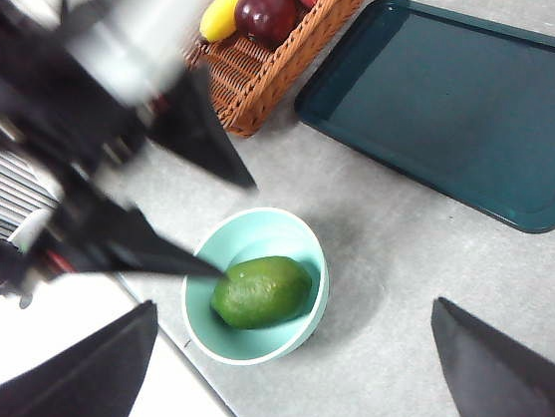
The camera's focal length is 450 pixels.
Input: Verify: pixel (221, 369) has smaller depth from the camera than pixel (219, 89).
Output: yes
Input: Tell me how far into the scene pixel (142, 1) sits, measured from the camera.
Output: approx. 150 millimeters
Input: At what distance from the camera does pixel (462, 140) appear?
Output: approx. 369 millimeters
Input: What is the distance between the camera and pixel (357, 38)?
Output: approx. 466 millimeters
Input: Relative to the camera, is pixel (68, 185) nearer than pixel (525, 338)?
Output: yes
